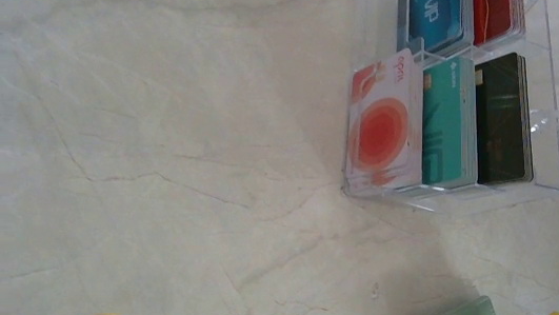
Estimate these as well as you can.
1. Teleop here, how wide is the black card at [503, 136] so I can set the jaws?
approximately 0.030 m
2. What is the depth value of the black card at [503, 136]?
approximately 0.251 m
